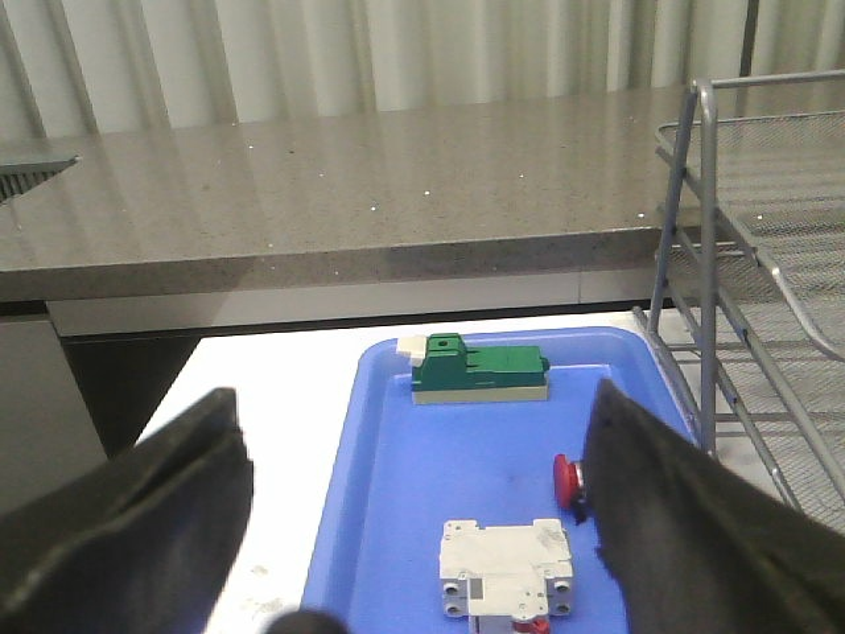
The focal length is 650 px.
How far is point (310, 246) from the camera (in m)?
0.69
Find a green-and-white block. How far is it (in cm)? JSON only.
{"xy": [479, 373], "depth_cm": 56.0}
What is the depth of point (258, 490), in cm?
50.8
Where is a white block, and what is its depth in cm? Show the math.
Location: (507, 565)
Endpoints: (440, 577), (573, 575)
Span in pixels = sqrt((573 - 440)^2 + (577 - 575)^2) = 133 px
Physical span ≈ 7.6 cm
Depth = focal length * physical span / span in pixels = 650 * 7.6 / 133 = 37.1 cm
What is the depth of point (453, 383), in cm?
56.6
